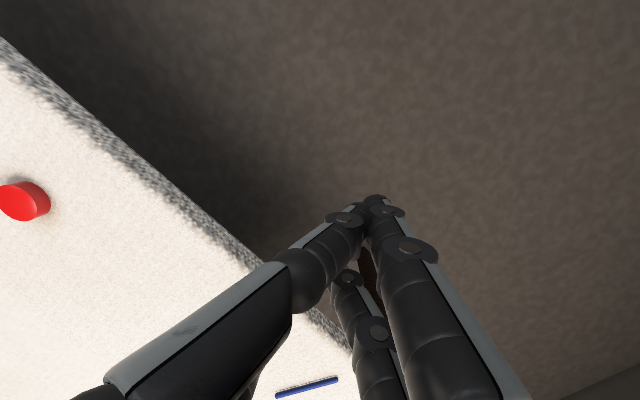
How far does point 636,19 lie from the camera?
0.91m

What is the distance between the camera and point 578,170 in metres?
1.10

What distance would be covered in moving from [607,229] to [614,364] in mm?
1003

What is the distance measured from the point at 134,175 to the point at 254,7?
0.89 m

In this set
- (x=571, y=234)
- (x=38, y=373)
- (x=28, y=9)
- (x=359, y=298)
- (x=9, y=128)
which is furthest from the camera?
(x=571, y=234)

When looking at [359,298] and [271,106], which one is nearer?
[359,298]

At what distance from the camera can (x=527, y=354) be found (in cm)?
149.1

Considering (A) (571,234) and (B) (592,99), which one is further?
(A) (571,234)

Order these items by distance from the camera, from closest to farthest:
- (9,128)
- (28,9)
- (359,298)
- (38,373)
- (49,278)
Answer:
(359,298)
(9,128)
(49,278)
(38,373)
(28,9)

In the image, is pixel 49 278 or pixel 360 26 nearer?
pixel 49 278

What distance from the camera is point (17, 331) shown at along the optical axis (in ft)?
1.41

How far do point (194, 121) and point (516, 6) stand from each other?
4.325 ft

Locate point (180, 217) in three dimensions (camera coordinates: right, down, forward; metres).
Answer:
(-0.202, 0.025, 0.356)

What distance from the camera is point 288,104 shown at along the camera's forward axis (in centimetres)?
102.6

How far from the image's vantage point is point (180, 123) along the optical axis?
105.8 cm

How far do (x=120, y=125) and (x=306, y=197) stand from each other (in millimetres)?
863

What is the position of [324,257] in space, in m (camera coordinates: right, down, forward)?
(0.001, 0.018, 0.078)

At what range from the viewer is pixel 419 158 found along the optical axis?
109.5cm

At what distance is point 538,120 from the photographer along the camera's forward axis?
1.03 m

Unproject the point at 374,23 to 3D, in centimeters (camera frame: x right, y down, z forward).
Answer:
(20.4, -66.2, 92.4)

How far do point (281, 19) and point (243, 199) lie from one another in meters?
0.75

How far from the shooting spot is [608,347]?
146.2cm

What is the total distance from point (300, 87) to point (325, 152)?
11.13 inches
